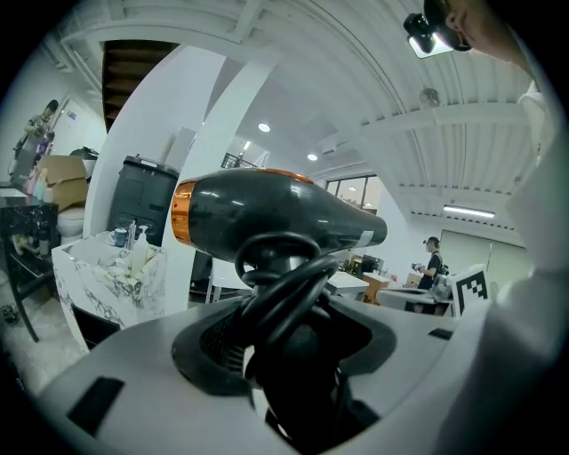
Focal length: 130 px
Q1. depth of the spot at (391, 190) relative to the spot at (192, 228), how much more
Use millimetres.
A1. 2560 millimetres

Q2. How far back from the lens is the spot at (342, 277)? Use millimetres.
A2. 1601 millimetres

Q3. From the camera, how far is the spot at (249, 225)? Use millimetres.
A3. 94 millimetres

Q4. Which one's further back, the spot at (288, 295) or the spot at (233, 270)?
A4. The spot at (233, 270)

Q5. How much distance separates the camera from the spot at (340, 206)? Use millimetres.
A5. 114 millimetres

